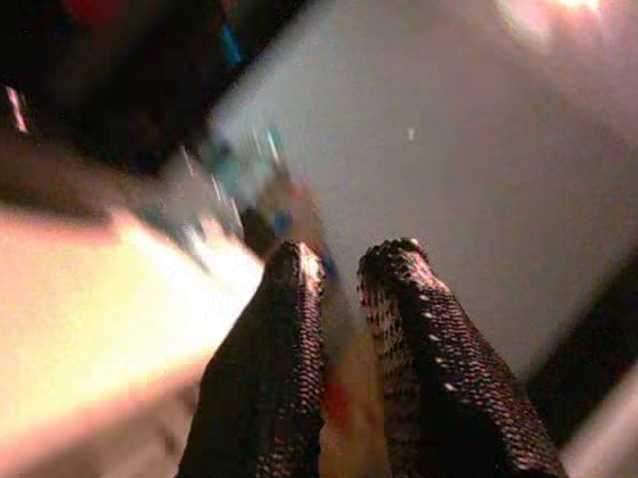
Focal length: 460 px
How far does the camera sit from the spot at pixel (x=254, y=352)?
0.064 m
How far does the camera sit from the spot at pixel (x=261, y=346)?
0.064 m
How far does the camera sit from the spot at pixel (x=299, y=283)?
0.077 m
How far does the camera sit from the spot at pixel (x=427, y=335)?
0.066 m
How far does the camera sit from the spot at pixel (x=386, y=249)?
0.091 m
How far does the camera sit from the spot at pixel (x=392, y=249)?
0.091 m
